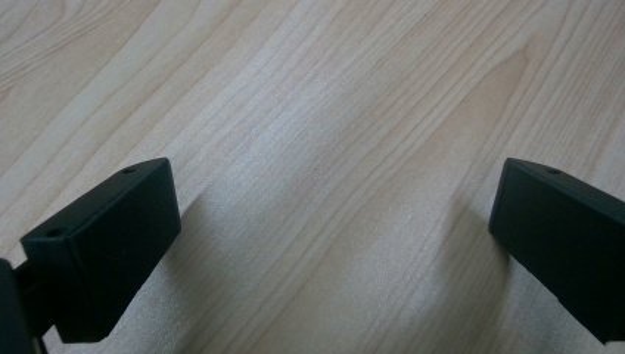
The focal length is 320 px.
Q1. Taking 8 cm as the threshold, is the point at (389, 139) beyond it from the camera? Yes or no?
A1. Yes.

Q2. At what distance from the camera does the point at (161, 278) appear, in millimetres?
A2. 90 mm.

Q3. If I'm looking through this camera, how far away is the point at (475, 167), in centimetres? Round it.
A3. 10 cm.

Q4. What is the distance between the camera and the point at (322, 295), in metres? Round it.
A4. 0.09 m.

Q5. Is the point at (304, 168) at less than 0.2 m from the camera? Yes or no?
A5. Yes.

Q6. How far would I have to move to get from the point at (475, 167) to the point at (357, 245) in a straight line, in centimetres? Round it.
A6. 5 cm.

